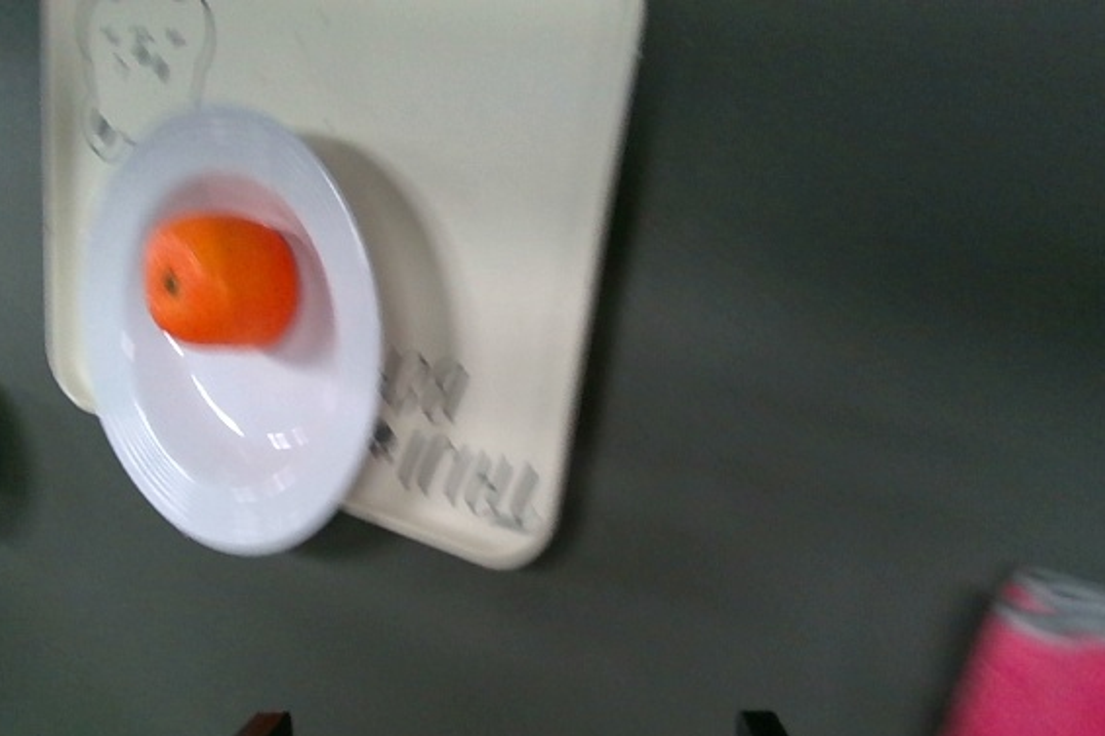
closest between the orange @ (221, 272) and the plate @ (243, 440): orange
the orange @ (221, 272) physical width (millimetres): 71
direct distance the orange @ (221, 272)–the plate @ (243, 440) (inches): 4
